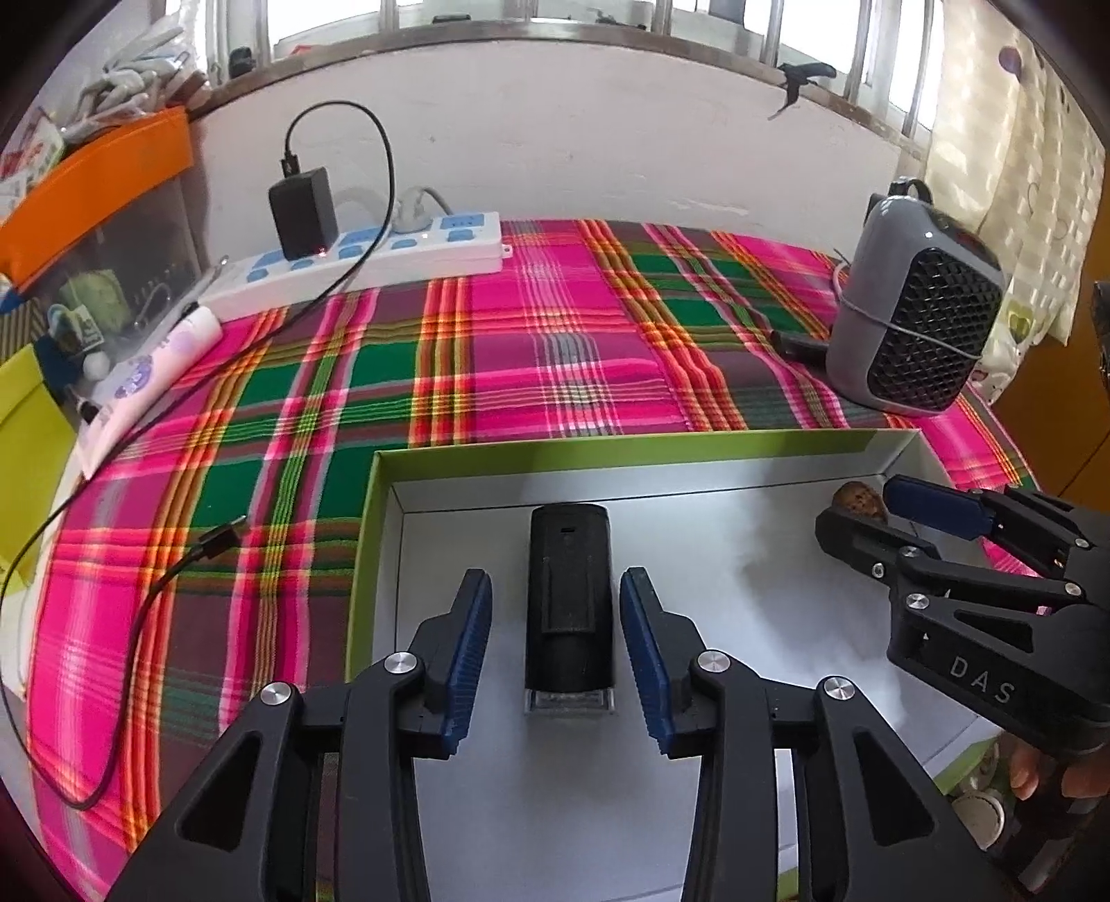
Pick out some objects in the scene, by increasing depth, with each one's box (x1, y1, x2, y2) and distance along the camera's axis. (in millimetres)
1. white cardboard box: [348, 430, 998, 902], 95 mm
2. black plastic device: [525, 504, 614, 712], 99 mm
3. black plastic device: [268, 167, 339, 261], 220 mm
4. white power strip: [199, 212, 511, 323], 257 mm
5. gray plug: [392, 186, 451, 234], 264 mm

